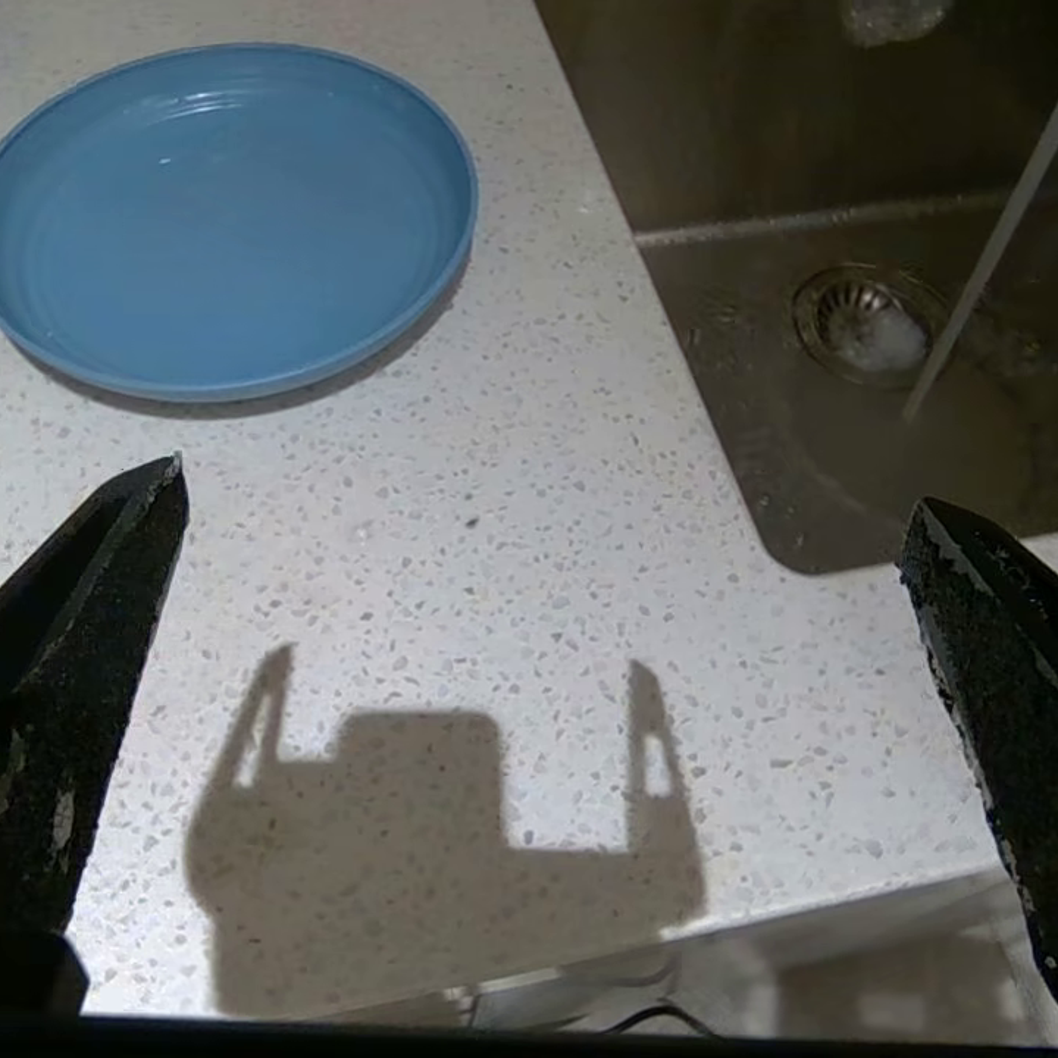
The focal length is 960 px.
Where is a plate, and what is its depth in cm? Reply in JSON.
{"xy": [221, 215], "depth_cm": 40.4}
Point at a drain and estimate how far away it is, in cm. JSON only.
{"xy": [867, 310], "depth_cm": 71.1}
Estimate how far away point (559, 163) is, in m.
0.437
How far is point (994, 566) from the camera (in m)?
0.104
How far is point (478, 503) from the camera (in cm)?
33.5
